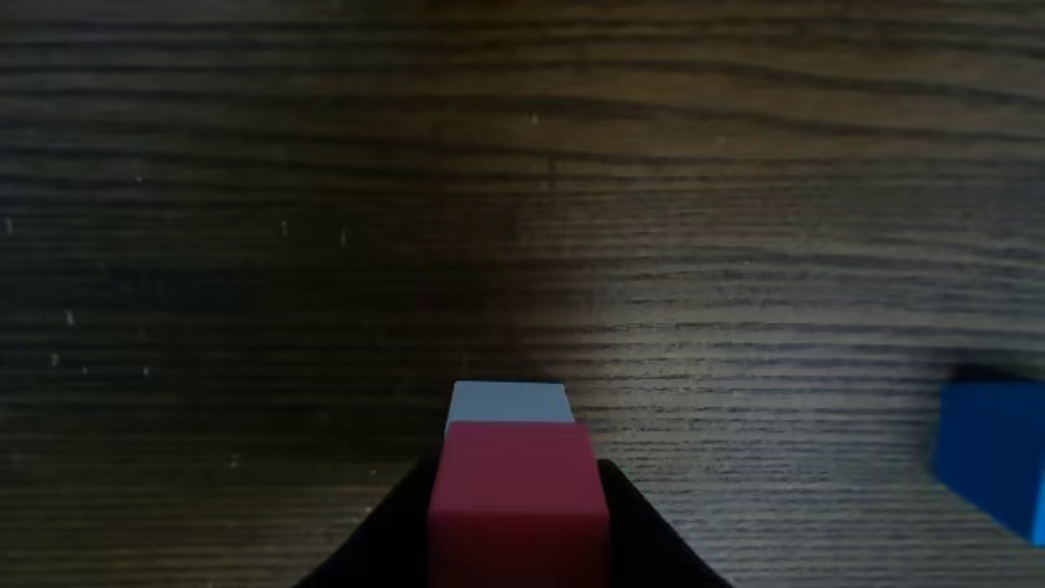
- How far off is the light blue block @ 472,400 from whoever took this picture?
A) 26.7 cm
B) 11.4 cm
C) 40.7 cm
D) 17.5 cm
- B
